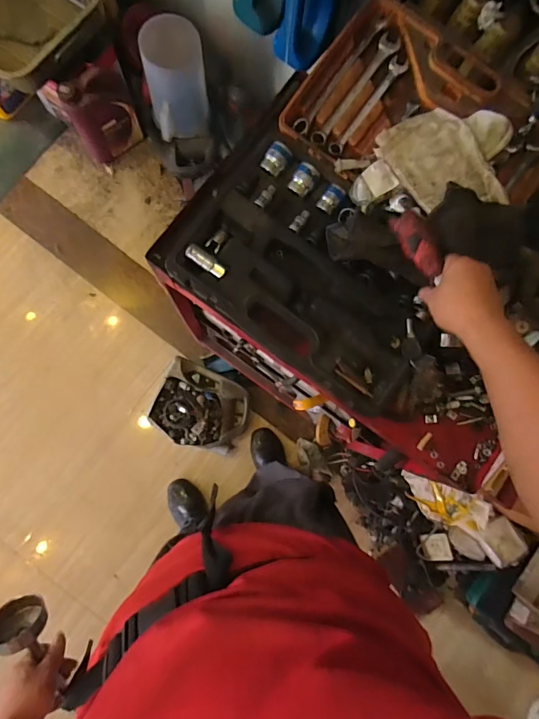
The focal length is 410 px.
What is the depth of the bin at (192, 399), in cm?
133.0
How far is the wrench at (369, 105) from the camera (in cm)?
64.1
